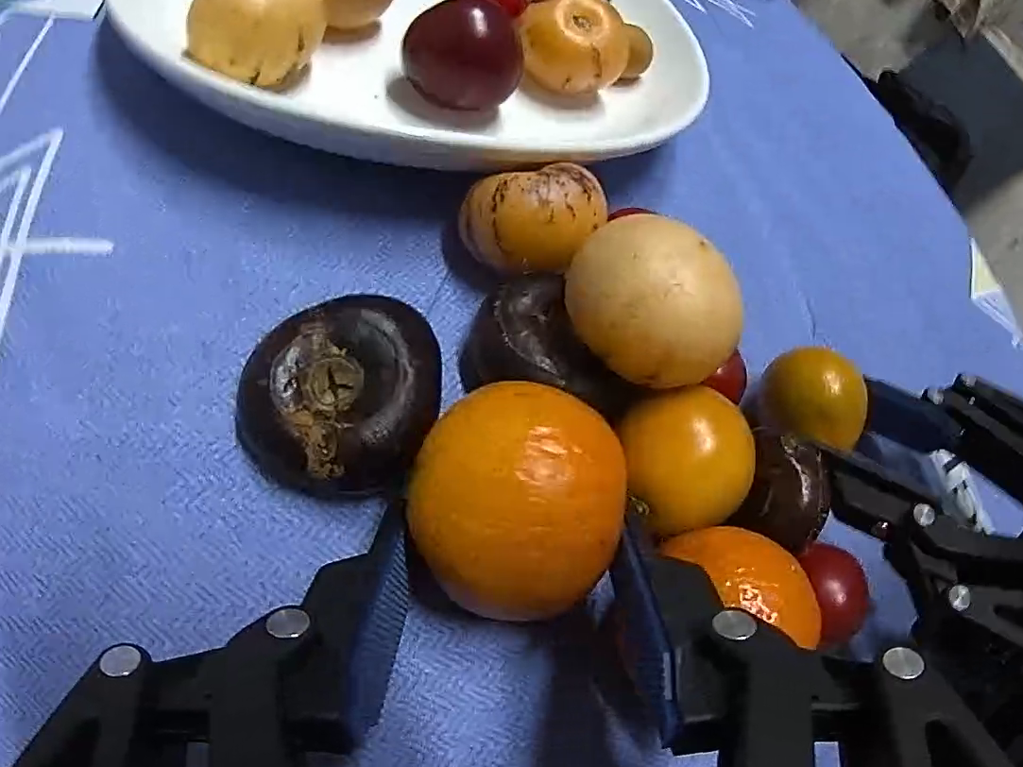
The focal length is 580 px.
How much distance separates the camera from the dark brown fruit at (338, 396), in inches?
Roughly 4.5 in.
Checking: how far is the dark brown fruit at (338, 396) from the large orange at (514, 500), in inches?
Roughly 1.7 in.
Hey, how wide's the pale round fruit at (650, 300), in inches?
Roughly 1.7 in.
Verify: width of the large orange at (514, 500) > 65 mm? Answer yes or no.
No.
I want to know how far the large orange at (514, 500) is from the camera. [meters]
Roughly 0.097 m.
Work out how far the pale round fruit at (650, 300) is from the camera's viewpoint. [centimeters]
Roughly 12.0 cm.
